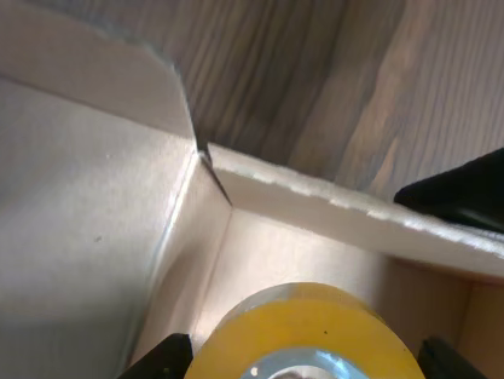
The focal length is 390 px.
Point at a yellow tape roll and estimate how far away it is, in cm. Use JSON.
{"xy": [305, 351], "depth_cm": 7.5}
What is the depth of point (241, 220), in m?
0.196
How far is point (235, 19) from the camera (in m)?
0.206
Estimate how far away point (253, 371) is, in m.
0.075
